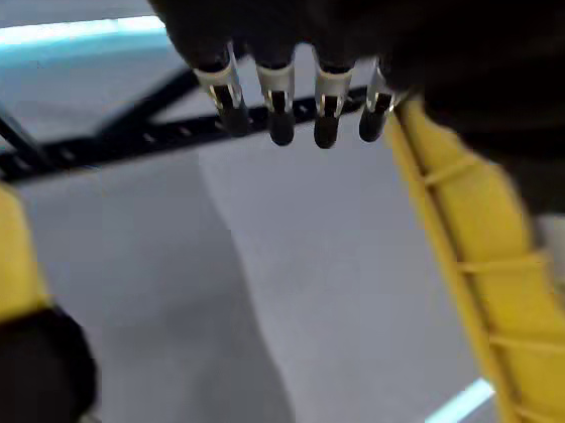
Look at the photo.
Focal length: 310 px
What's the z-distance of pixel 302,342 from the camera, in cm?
75.5 cm
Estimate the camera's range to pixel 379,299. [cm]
84.7 cm
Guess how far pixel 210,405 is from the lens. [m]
0.666 m
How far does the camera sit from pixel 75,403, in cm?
33.1 cm
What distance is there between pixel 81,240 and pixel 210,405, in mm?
453 mm
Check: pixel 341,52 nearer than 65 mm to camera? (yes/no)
No
